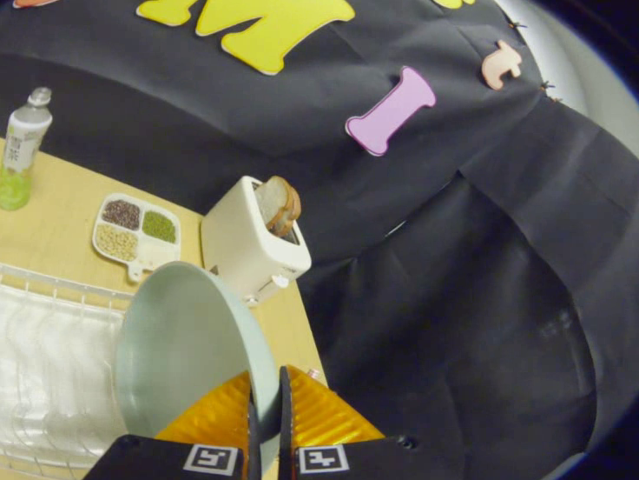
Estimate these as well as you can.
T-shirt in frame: No
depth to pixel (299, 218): 80.1 cm
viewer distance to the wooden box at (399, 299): No wooden box in view
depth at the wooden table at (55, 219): 28.9 cm
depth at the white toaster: 40.6 cm
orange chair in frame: No
